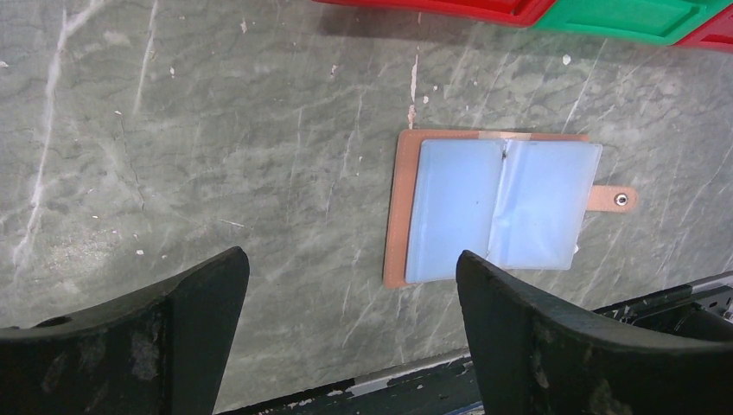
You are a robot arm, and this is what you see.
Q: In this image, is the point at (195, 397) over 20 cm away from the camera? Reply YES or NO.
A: NO
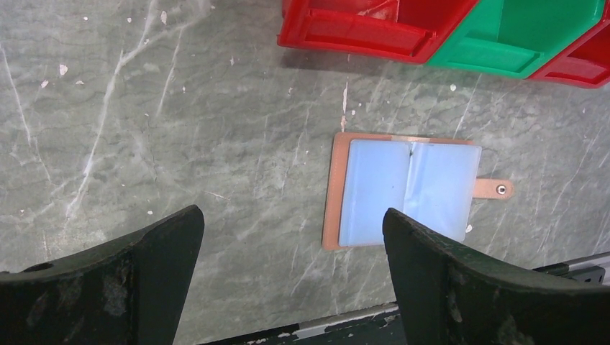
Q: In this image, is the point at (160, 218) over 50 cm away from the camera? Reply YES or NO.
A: NO
